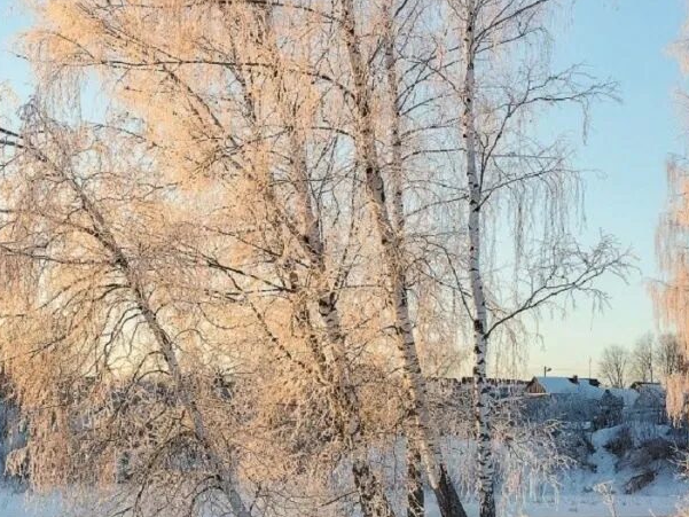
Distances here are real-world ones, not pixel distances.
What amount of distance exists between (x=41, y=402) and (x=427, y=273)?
3328 mm

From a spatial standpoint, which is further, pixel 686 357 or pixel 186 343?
pixel 686 357

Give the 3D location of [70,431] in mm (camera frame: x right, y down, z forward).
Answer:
(-2209, 1396, 8501)

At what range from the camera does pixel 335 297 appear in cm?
915

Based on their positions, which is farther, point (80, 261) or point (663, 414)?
point (663, 414)

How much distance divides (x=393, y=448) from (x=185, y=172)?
2.94 meters

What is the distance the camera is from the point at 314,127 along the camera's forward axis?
8.76 meters

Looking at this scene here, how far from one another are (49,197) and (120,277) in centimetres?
81

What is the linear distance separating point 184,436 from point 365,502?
1771 millimetres

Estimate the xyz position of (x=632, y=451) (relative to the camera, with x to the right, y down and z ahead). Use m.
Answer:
(9.90, 6.63, 36.22)

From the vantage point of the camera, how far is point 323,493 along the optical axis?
8938mm

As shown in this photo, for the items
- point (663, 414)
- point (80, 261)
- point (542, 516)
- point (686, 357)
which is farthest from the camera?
point (663, 414)

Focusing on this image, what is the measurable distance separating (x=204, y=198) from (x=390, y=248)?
5.20 feet

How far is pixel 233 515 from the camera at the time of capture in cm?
855

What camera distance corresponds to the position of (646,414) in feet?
134

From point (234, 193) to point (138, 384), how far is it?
173cm

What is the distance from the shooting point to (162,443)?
8315mm

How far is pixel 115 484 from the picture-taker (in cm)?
848

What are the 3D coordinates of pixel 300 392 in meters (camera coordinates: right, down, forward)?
(-0.37, 1.13, 8.93)

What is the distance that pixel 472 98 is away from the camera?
29.7ft

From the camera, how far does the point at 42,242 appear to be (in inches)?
322

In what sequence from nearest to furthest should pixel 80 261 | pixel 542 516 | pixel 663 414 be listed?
pixel 80 261
pixel 542 516
pixel 663 414

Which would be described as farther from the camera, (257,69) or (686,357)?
(686,357)
